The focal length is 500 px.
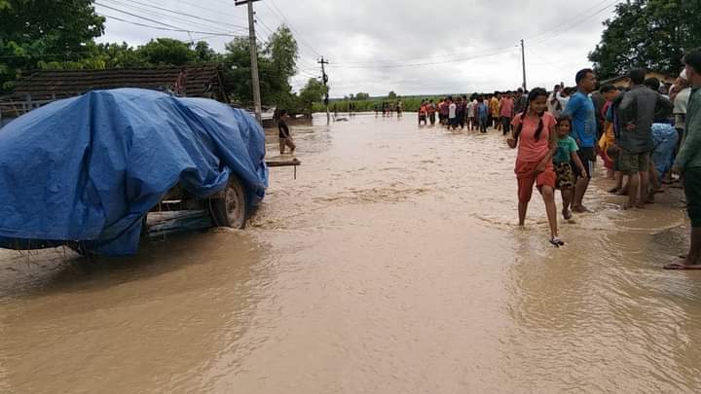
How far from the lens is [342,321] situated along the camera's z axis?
3.82 meters

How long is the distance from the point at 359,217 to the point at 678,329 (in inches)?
178

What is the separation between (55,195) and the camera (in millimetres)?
4379

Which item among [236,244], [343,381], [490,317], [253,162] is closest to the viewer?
[343,381]

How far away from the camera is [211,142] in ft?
20.3

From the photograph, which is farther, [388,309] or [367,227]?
[367,227]

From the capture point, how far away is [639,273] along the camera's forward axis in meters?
4.58

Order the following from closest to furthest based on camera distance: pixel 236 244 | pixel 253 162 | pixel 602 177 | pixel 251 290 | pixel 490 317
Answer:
pixel 490 317, pixel 251 290, pixel 236 244, pixel 253 162, pixel 602 177

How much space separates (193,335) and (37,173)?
84.7 inches

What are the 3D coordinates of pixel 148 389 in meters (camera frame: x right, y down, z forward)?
(-1.21, 1.15, 2.98)

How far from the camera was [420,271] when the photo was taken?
488 cm

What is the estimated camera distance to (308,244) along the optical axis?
6.06m

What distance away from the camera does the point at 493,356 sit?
10.5ft

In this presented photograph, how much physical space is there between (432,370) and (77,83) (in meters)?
24.5

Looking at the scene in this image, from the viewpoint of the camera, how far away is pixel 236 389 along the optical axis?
116 inches

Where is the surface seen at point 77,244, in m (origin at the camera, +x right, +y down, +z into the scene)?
(-2.76, 0.48, 5.05)

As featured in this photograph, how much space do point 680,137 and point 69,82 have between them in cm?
2388

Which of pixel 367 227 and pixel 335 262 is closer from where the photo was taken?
pixel 335 262

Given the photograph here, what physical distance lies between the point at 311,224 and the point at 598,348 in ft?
14.8

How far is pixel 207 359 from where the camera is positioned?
3316mm

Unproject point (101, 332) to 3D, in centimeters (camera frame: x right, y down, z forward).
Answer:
(-189, 103, 379)

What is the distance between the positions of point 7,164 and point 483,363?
13.9ft
